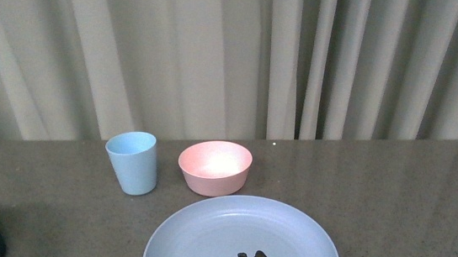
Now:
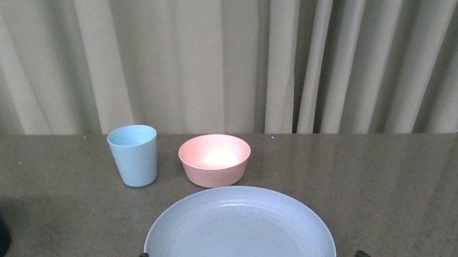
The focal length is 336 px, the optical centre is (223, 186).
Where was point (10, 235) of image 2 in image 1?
[6, 245]
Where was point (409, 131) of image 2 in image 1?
[413, 137]
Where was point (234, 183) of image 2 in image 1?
[235, 192]
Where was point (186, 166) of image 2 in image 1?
[186, 174]
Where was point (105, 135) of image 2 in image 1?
[104, 141]
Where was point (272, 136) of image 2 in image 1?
[274, 142]
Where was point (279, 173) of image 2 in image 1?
[281, 181]
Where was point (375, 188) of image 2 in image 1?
[379, 197]
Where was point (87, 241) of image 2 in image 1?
[85, 252]
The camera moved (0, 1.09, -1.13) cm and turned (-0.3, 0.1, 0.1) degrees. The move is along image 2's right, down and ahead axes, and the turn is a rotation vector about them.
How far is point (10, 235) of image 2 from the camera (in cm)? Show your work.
Same point in image 1: (6, 245)
Lens distortion: small
With the camera's turn undone = (6, 245) rotated by (0.3, -0.1, -0.1) degrees = (5, 244)
Shift in y = 244 - 235 = 9 px, too small to triangulate
Estimated depth ≈ 45.7 cm
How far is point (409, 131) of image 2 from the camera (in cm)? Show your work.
Same point in image 1: (413, 137)
Lens distortion: small
With the camera's turn undone = (413, 137) rotated by (0.3, -0.1, -0.1) degrees = (412, 135)
Shift in y = 135 - 131 = 4 px, too small to triangulate
Estimated depth ≈ 71.9 cm
